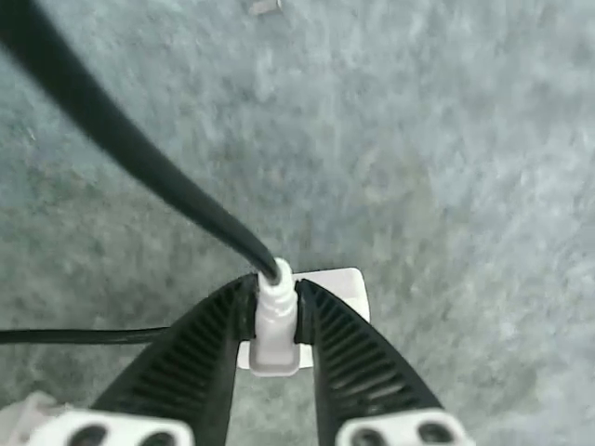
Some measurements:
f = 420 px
front-most of the point at x=353, y=192, the plug @ x=275, y=327 - the plug @ x=275, y=327
farther from camera (the point at x=287, y=123 vs the point at x=66, y=367) - the point at x=66, y=367
farther target (the point at x=376, y=13, the point at x=172, y=284) - the point at x=172, y=284
the point at x=62, y=274 distance to camera - 0.146 metres
sensor-to-point at x=117, y=356 distance - 0.162 metres
